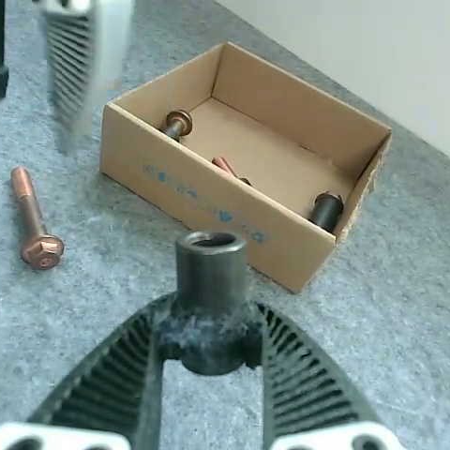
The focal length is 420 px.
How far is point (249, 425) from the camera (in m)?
0.197
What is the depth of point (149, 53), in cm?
40.6
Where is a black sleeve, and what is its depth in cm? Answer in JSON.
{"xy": [211, 272], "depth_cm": 10.3}
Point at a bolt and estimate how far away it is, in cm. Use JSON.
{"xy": [35, 220], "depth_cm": 22.9}
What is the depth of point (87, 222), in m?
0.249
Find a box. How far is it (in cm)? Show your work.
Location: (208, 201)
Opposite edges: (142, 86), (355, 218)
Size in pixels = √((355 − 142)² + (218 − 86)²) = 251 px
Actual size ≈ 15.9 cm
Distance = focal length × actual size ÷ size in pixels = 420 × 15.9 ÷ 251 = 26.6 cm
